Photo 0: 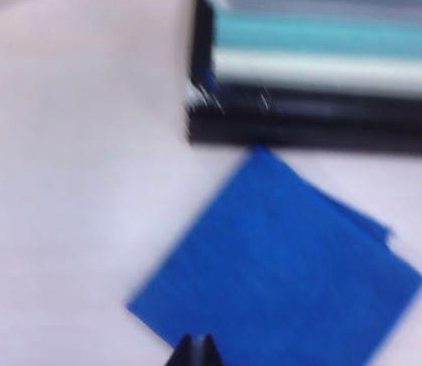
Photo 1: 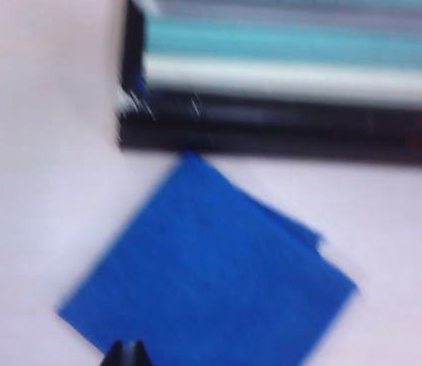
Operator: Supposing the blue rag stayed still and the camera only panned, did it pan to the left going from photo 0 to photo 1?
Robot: no
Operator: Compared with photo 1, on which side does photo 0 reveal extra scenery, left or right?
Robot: left
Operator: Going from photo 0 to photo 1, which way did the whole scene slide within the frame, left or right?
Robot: left
